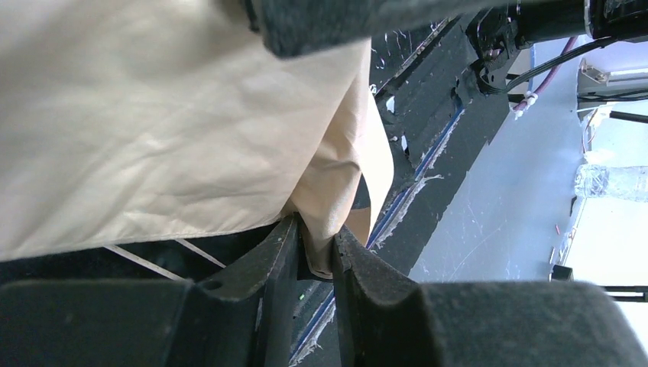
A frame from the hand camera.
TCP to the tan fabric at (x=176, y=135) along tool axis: 0.010 m
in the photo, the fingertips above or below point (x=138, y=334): Above
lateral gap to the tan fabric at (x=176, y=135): Left: 0.050 m
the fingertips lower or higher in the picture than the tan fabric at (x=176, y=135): Lower
